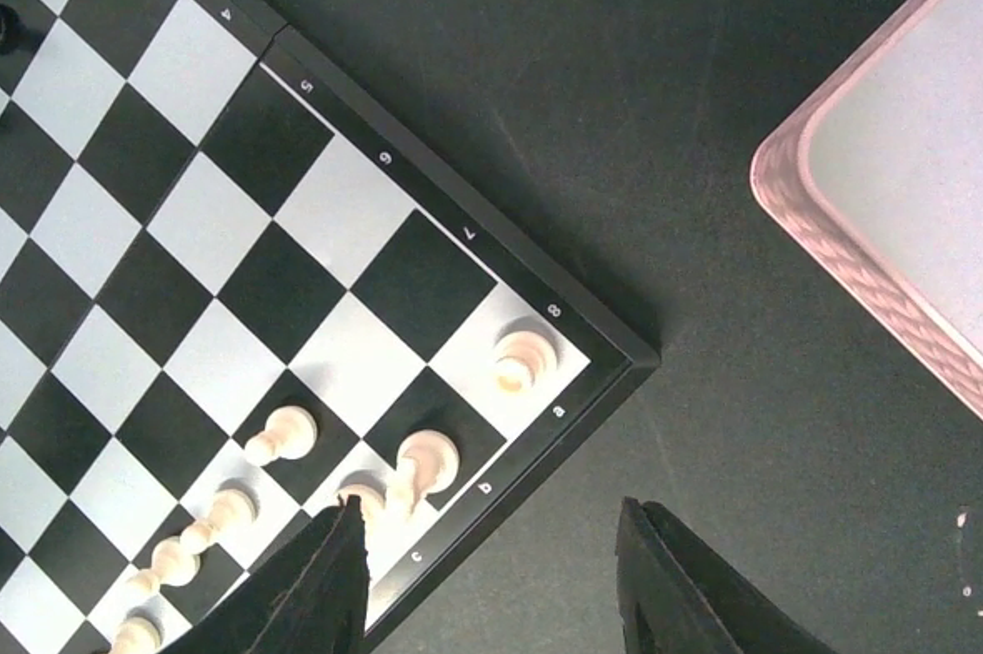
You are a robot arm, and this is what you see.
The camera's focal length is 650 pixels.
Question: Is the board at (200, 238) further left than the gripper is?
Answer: yes

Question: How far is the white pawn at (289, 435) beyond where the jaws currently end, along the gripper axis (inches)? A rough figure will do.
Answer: approx. 3 inches

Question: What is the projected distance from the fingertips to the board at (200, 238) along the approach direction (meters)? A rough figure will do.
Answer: approx. 0.12 meters

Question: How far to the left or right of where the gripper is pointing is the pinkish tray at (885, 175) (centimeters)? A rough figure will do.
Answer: 10 centimeters right

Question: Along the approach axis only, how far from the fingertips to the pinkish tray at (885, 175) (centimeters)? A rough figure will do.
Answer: approx. 10 centimeters

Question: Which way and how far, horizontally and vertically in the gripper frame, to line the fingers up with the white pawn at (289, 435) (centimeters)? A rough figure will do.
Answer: 6 centimeters left / 4 centimeters down

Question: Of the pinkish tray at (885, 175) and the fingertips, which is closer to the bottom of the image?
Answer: the fingertips

